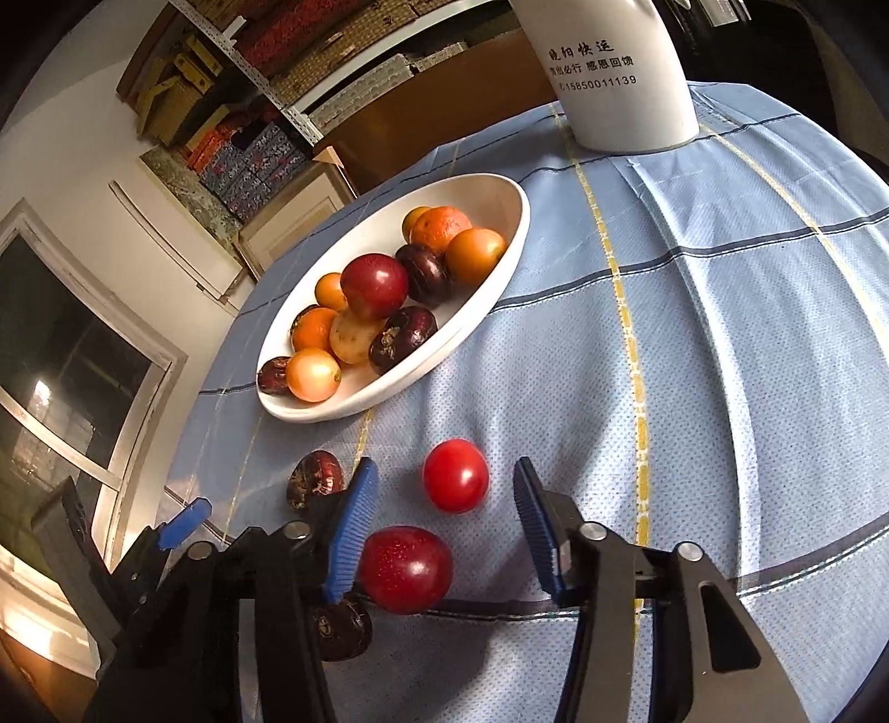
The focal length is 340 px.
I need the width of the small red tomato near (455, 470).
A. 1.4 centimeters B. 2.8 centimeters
B

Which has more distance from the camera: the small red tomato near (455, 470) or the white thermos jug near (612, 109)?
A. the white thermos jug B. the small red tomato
A

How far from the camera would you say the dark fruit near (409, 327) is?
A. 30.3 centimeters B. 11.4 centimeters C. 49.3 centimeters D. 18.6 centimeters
D

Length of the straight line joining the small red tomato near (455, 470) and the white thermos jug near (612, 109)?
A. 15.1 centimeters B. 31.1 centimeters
B

